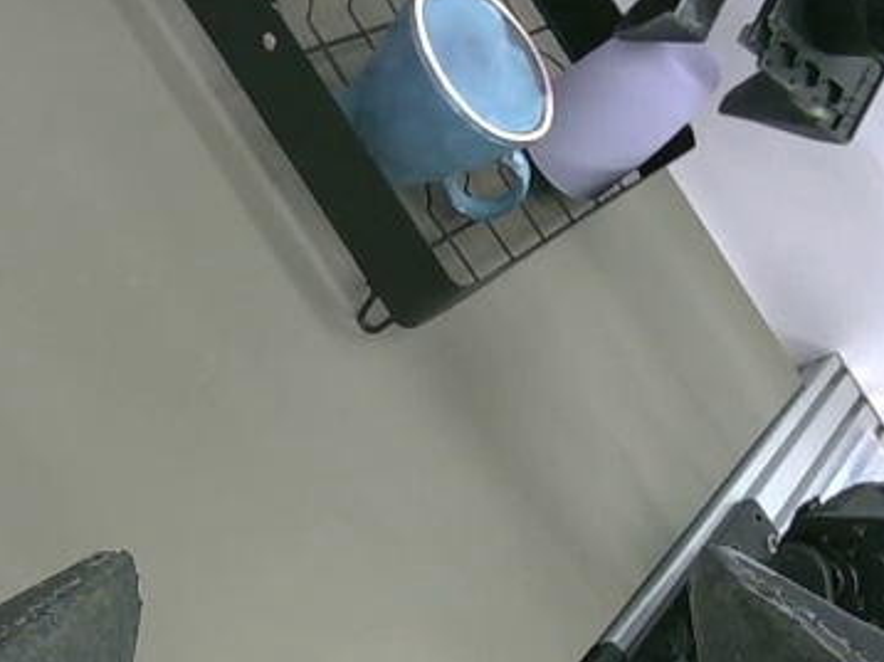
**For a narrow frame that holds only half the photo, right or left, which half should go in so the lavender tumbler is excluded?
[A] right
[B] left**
B

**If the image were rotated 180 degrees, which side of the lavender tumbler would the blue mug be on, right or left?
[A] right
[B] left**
A

